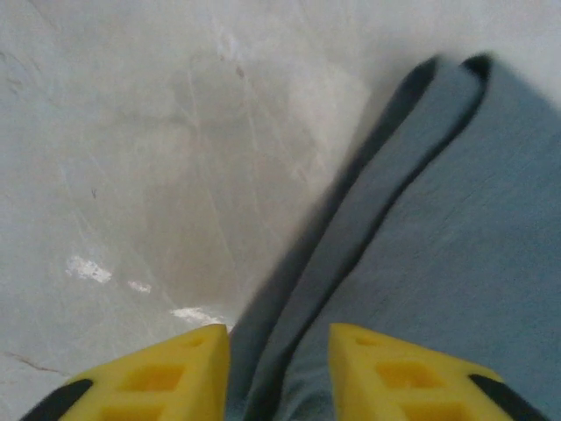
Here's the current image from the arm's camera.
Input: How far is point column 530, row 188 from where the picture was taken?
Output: It's 0.098 m away.
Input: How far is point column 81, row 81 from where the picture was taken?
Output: It's 0.084 m away.
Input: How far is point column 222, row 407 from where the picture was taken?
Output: It's 0.088 m away.
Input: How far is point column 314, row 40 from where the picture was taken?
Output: It's 0.088 m away.
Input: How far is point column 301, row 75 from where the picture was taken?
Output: It's 0.090 m away.
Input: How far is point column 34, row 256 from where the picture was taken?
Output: It's 0.094 m away.
